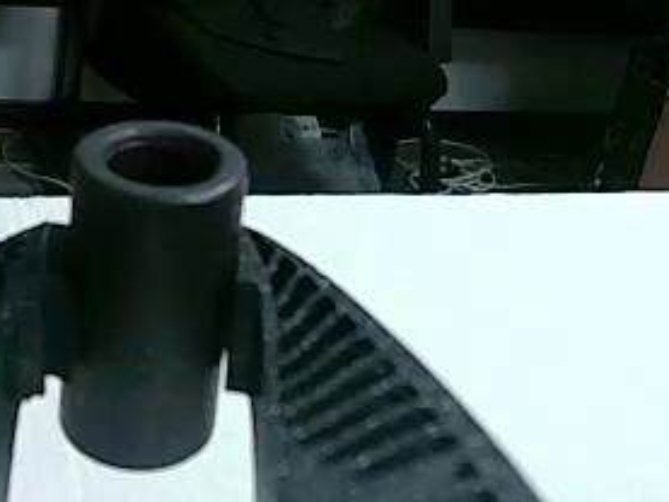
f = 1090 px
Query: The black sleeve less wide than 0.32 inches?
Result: nope
